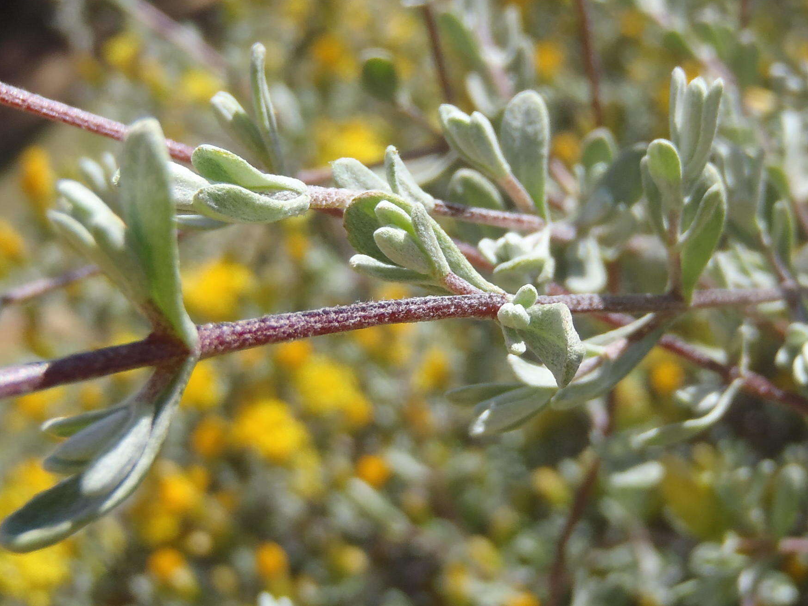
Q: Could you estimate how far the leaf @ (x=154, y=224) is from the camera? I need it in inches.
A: 3.3 in
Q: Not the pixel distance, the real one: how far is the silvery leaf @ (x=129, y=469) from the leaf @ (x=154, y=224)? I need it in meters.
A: 0.020 m
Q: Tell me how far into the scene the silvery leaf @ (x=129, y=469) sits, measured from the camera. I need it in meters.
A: 0.088 m
